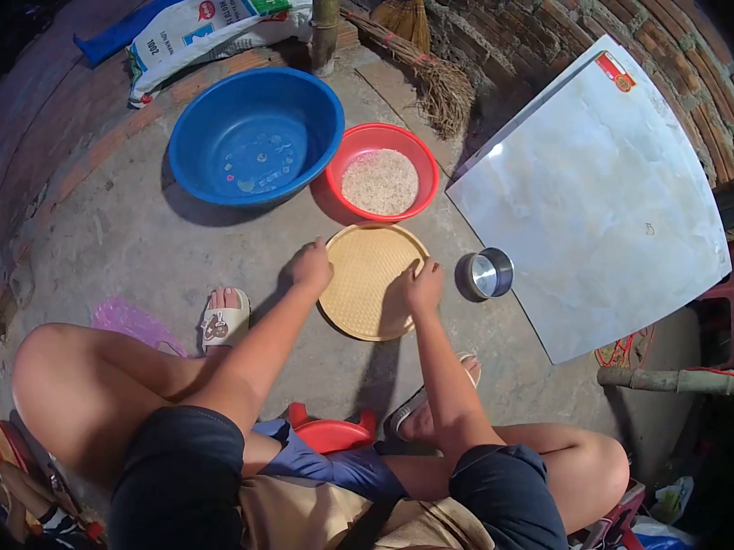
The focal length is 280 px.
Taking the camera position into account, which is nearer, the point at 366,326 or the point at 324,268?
the point at 324,268

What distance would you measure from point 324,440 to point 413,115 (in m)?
0.84

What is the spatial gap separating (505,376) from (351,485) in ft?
1.70

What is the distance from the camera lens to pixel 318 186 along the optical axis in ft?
2.20

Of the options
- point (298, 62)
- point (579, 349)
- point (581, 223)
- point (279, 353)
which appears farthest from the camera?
point (298, 62)

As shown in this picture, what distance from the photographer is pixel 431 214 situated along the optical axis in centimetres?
69.0

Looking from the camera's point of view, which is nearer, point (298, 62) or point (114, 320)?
point (114, 320)

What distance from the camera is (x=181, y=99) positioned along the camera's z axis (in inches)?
22.20

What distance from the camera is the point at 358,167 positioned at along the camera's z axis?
0.68 metres

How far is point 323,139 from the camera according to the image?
627mm

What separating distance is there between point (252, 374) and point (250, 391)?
0.076 feet

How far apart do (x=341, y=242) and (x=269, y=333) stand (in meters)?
0.32

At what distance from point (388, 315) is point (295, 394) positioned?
27.9cm

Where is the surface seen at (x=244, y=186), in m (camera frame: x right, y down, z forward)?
(-0.305, -0.223, 0.634)

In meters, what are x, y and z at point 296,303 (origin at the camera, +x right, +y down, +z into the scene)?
(-0.115, 0.046, 0.452)

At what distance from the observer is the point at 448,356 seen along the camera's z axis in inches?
16.41

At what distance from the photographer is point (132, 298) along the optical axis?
53.3cm

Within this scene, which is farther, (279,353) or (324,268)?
(324,268)

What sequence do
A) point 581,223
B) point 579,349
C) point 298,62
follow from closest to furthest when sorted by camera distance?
point 581,223, point 579,349, point 298,62

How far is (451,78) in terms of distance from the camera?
65.8cm

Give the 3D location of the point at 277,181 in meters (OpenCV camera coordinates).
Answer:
(-0.220, -0.234, 0.652)

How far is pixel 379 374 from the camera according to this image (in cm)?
61.5

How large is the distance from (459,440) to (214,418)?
0.30 metres
